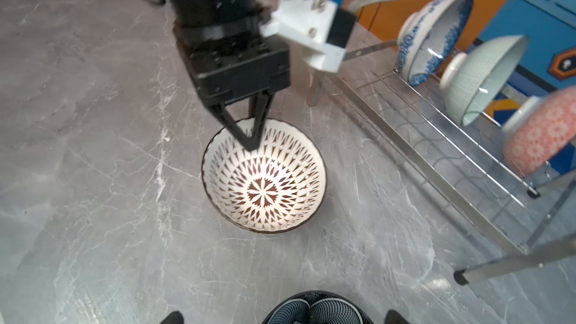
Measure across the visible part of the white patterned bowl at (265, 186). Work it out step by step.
Real size ≈ 11.5 cm
Opposite edges: (205, 190), (324, 165)
Size in pixels = √((324 - 205)² + (190 - 165)²) = 122 px
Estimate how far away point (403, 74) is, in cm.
35.7
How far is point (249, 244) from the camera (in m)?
0.254
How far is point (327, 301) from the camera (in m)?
0.189
